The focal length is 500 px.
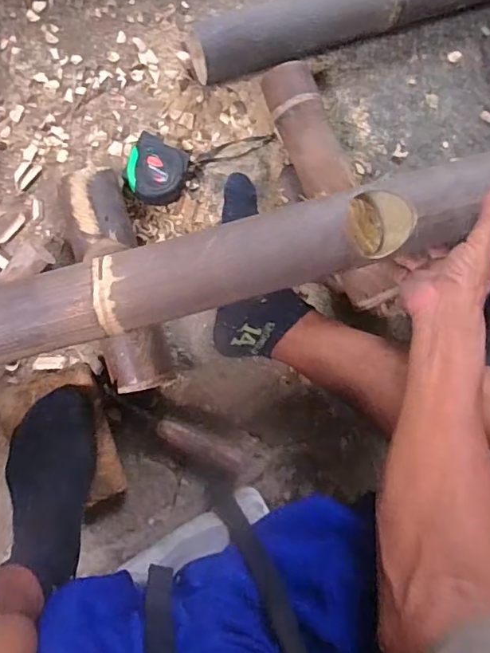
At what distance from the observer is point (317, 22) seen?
24.25 inches

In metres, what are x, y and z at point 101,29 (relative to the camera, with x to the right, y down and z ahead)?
(-0.197, -0.407, 0.629)

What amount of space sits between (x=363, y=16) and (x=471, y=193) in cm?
31.3

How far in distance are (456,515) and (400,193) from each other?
29.3 cm

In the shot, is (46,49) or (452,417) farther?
(46,49)

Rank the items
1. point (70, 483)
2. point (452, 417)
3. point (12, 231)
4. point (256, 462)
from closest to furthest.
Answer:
point (452, 417)
point (70, 483)
point (12, 231)
point (256, 462)

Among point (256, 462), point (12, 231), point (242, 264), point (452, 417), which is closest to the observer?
point (452, 417)

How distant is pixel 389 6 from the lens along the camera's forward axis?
24.59 inches

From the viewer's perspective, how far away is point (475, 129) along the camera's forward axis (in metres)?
0.722

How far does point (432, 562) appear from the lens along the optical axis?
37.0 centimetres

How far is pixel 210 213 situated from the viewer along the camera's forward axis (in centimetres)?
66.7

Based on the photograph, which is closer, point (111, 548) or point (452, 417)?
point (452, 417)

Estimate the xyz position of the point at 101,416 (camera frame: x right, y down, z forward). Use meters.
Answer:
(-0.175, 0.106, 0.596)

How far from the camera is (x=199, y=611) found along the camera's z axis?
46.2cm

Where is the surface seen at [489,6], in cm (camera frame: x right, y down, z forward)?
(35.3, -46.7, 71.1)

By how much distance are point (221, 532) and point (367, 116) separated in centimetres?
57.7

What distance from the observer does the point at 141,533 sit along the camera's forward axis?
0.650 metres

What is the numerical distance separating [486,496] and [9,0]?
0.771 meters

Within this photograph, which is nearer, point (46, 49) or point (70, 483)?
point (70, 483)

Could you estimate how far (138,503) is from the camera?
2.137 ft

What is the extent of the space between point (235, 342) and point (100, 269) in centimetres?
20.9

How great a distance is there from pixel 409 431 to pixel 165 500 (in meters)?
0.367

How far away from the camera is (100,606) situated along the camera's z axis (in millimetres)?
391
